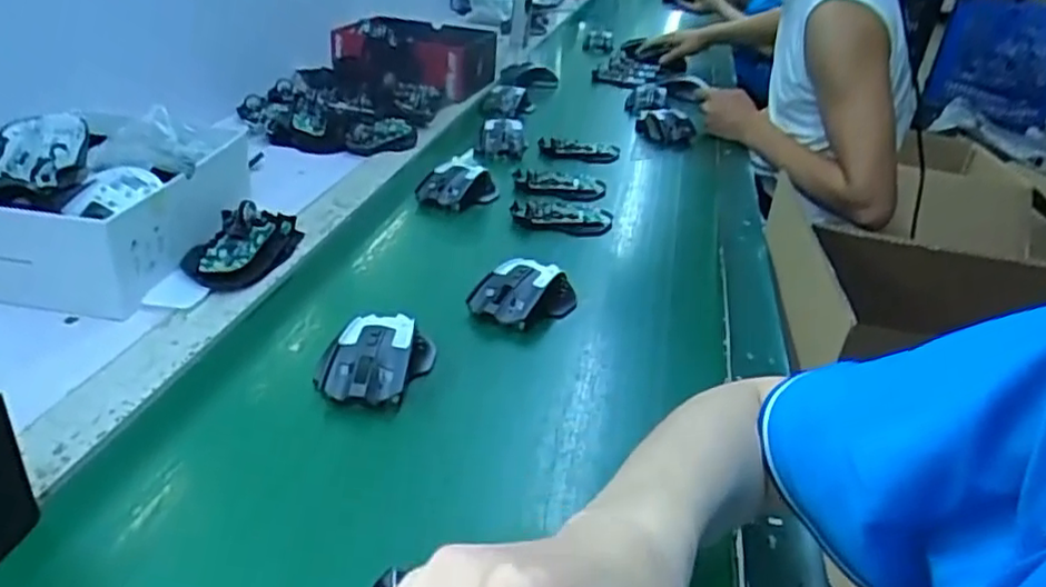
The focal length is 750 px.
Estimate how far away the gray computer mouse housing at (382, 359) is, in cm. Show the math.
Opposite edges: (319, 362), (435, 361)
Actual size ≈ 8.7 cm
Size in pixels = √((435 - 319)² + (362 - 361)²) = 116 px
Distance = focal length × actual size / size in pixels = 750 × 8.7 / 116 = 56.2 cm
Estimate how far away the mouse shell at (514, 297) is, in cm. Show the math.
Opposite edges: (468, 309), (568, 279)
Actual size ≈ 9.3 cm
Size in pixels = √((568 - 468)² + (309 - 279)²) = 104 px
Distance = focal length × actual size / size in pixels = 750 × 9.3 / 104 = 67.1 cm
